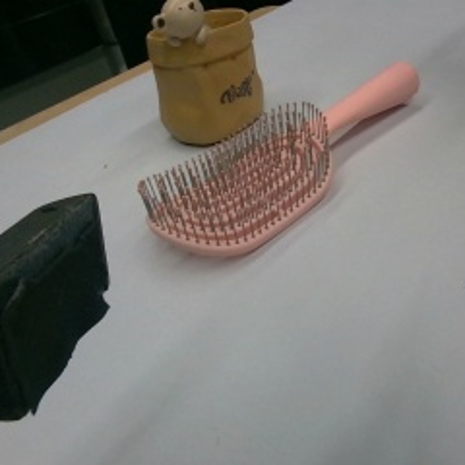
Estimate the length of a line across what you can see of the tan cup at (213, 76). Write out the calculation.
True size ≈ 7.4 cm
Edge pixels: (157, 87), (255, 68)
Size in the image = √((255 − 157)² + (87 − 68)²) = 100 px
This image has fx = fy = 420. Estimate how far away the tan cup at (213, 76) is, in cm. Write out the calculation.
Depth = focal length × true size / size in the image = 420 × 7.4 / 100 = 31.1 cm
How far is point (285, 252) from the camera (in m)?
0.218
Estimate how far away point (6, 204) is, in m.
0.306
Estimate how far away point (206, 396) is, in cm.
16.2
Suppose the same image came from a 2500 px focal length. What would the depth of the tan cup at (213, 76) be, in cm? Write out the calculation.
Depth = focal length × true size / size in the image = 2500 × 7.4 / 100 = 185.0 cm
